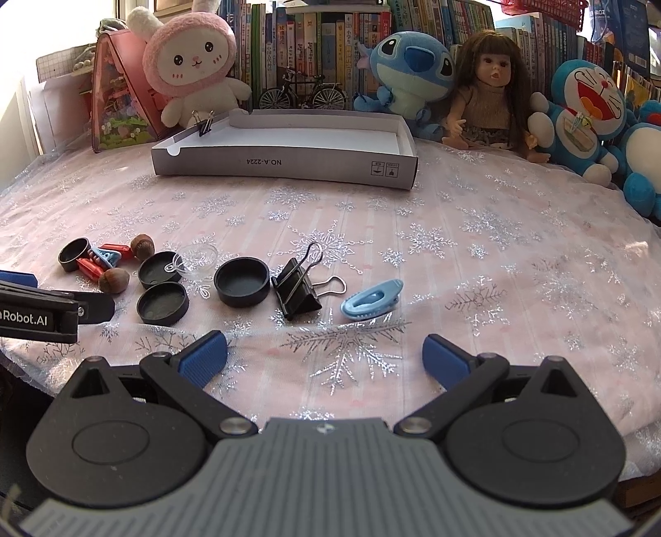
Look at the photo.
Prompt: Give the depth of the toy bicycle seen at (304, 93) relative to the camera. [cm]
Not visible? Then just say null.
Response: 51.7

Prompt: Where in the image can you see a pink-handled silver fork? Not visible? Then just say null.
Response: null

Prompt: Which one is closer to the lens, point (388, 321) or the small binder clip seen at (205, 124), in this image? Not visible? Then just say null.
Response: point (388, 321)

Prompt: The black binder clip seen at (298, 287) — depth in cm? Not visible? Then just say null.
Response: 15.9

Prompt: Distance of the light blue clip seen at (371, 298) from the lens in cm? Not visible? Then just say null.
Response: 16.6

